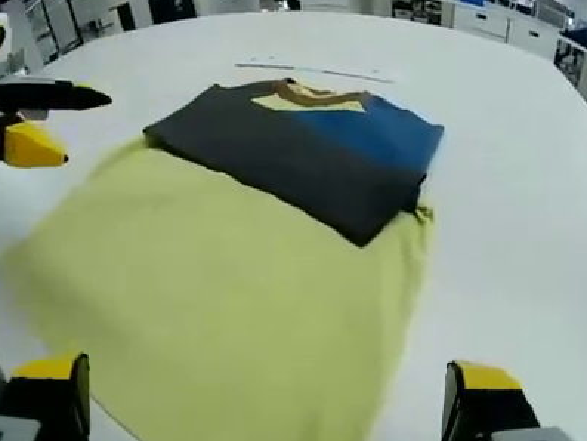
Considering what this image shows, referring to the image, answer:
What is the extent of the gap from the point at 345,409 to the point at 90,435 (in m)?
0.154

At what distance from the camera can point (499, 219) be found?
0.229 metres

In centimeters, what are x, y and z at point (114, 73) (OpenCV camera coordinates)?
(-44.9, -38.1, 63.8)

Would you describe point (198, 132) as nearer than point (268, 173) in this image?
No

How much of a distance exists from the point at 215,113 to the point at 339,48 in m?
0.349

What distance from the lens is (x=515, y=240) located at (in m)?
0.213

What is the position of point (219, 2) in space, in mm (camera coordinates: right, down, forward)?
(-633, -2036, 2326)

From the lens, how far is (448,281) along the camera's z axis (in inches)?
7.68

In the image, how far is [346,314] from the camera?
0.609 ft

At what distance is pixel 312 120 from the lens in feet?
1.120

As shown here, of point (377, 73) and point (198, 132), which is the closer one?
point (198, 132)

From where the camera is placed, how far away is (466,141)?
311 millimetres

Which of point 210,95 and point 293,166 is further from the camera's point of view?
point 210,95

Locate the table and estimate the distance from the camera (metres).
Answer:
(318, 70), 0.473 metres

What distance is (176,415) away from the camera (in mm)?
143

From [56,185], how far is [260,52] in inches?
18.21

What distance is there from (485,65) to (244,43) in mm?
548

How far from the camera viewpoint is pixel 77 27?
14.378 feet
